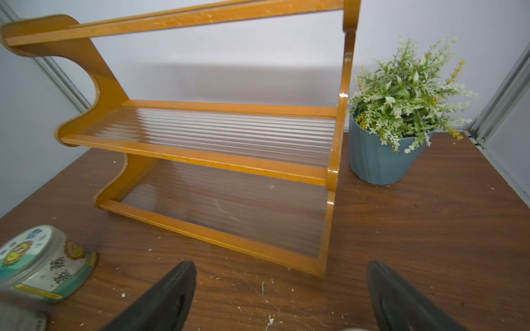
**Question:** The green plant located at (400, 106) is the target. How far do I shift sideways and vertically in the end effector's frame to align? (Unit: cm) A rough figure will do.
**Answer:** right: 18 centimeters, up: 4 centimeters

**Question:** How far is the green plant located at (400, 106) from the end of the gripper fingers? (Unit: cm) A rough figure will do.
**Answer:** 27 centimeters

